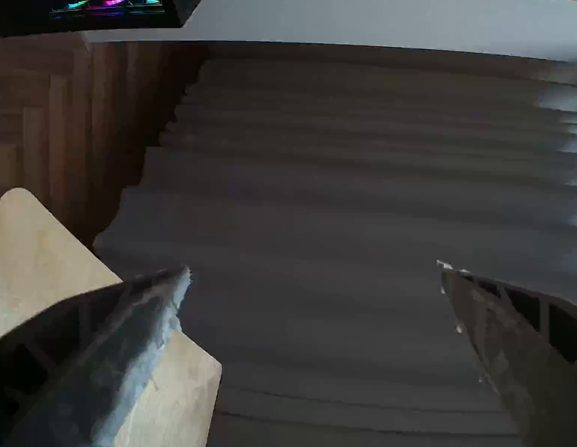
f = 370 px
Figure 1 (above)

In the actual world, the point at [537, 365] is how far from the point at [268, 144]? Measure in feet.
5.6 feet.
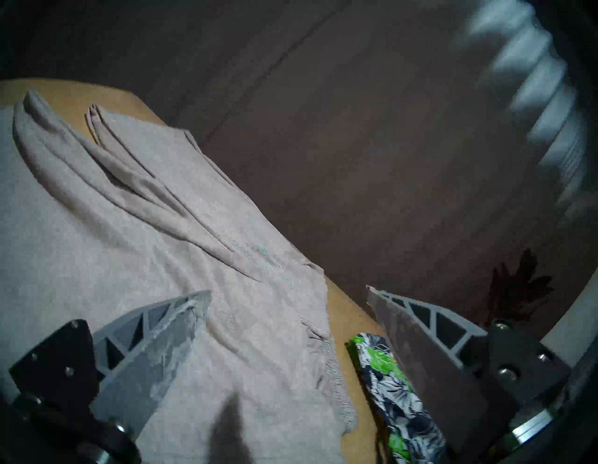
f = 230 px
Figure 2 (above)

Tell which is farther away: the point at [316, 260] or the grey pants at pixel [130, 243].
The point at [316, 260].
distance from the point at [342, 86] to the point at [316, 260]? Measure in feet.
2.6 feet.
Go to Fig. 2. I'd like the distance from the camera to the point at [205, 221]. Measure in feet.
1.0 feet.
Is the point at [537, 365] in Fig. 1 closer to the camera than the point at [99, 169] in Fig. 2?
Yes.
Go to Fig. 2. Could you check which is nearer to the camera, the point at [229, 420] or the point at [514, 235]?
The point at [229, 420].
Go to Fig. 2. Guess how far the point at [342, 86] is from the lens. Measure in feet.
2.9 feet.
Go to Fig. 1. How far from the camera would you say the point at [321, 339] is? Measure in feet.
4.0 feet.
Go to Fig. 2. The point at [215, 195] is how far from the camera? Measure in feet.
1.3 feet.
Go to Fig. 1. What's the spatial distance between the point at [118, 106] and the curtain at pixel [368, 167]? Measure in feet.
3.6 feet.
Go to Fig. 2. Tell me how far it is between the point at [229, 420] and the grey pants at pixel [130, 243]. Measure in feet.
0.5 feet.
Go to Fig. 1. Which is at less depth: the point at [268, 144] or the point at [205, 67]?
The point at [268, 144].
